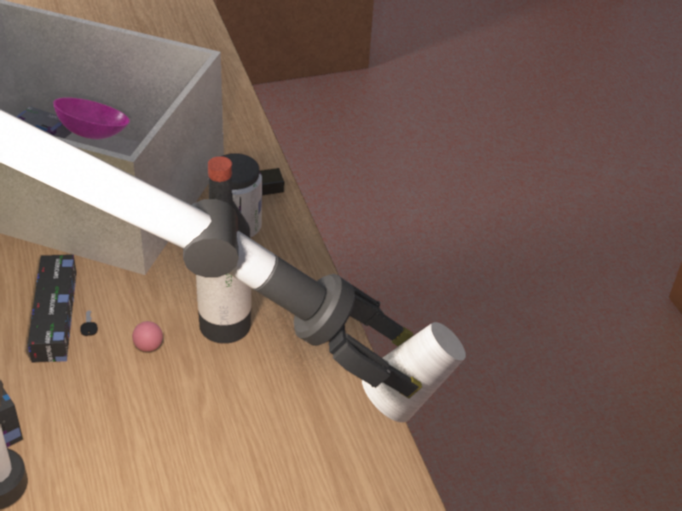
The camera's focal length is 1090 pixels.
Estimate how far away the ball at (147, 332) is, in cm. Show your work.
Actual size: about 4.2 cm
Endpoints: (147, 321), (147, 351)
Apparent size = 351 - 321 = 30 px
Depth = focal length * actual size / apparent size = 1090 * 4.2 / 30 = 152.6 cm
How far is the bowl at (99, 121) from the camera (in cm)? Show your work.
Actual size: about 10.7 cm
Endpoints: (55, 111), (124, 128)
Apparent size = sqrt((124 - 55)^2 + (128 - 111)^2) = 71 px
Depth = focal length * actual size / apparent size = 1090 * 10.7 / 71 = 164.3 cm
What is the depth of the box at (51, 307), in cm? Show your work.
Actual size: about 5.4 cm
Endpoints: (33, 306), (71, 310)
Apparent size = sqrt((71 - 33)^2 + (310 - 306)^2) = 38 px
Depth = focal length * actual size / apparent size = 1090 * 5.4 / 38 = 154.9 cm
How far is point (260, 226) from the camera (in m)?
1.742
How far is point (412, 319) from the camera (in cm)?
278.9
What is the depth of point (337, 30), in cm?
346.2
